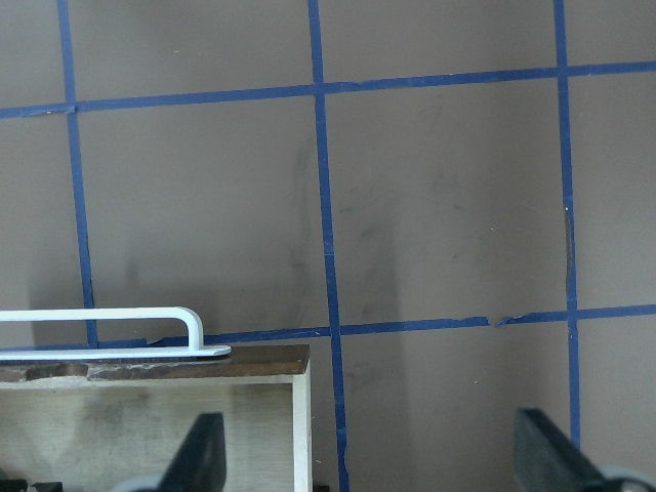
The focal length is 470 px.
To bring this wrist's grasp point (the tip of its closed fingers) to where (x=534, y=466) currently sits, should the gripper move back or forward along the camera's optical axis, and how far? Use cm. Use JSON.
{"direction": "back", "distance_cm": 3.0}

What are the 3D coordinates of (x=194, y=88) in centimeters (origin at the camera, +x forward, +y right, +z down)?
(46.1, -13.6, -15.0)

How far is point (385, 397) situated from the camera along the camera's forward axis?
0.482 m

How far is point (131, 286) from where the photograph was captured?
47.5 centimetres

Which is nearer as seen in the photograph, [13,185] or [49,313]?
[49,313]

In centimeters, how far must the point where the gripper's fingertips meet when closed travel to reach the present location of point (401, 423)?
35.2

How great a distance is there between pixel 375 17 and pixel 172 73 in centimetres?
20.4

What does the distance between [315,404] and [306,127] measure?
10.95 inches

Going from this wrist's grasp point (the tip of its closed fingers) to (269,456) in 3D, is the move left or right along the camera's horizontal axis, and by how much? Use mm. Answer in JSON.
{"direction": "left", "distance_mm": 61}

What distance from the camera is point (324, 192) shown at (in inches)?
18.43

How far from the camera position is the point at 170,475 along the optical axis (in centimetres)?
11.1

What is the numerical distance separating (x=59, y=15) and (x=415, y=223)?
40.2 centimetres

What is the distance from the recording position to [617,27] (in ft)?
1.500

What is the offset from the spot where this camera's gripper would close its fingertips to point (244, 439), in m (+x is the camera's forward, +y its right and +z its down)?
(0.205, -0.080, 0.091)

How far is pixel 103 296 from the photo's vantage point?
1.561 feet

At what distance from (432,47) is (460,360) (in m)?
0.310

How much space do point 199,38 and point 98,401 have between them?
338mm

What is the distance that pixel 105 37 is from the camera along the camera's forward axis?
0.458m

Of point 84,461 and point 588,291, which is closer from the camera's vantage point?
point 84,461

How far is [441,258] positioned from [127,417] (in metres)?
0.311

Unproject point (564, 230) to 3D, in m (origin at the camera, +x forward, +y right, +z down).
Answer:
(0.470, 0.229, -0.013)

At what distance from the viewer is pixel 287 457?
364 millimetres

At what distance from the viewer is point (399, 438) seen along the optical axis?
0.484 meters

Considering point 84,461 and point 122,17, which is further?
point 122,17

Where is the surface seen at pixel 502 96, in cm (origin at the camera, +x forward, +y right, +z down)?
(46.2, 16.5, -14.3)

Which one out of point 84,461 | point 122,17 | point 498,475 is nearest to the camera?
point 84,461

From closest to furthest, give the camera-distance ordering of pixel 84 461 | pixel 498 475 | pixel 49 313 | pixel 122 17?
pixel 49 313
pixel 84 461
pixel 122 17
pixel 498 475
